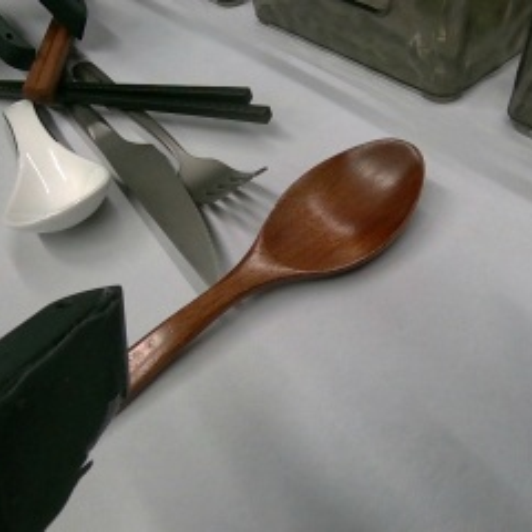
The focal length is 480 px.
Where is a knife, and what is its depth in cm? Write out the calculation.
Position in the image: (140, 162)
Opposite edges: (138, 198), (171, 171)
Apparent size = √((171 - 138)² + (198 - 171)²) = 43 px
Physical size ≈ 1.8 cm
Distance from the camera = focal length × physical size / apparent size = 480 × 1.8 / 43 = 20.1 cm
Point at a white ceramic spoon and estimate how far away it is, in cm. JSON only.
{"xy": [60, 182], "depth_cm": 19.3}
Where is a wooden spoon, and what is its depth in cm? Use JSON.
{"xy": [342, 211], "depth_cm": 16.7}
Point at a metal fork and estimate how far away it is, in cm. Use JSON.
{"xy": [211, 180], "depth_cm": 20.0}
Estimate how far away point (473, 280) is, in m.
0.158
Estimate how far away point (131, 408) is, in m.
0.144
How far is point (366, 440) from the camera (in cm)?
13.0
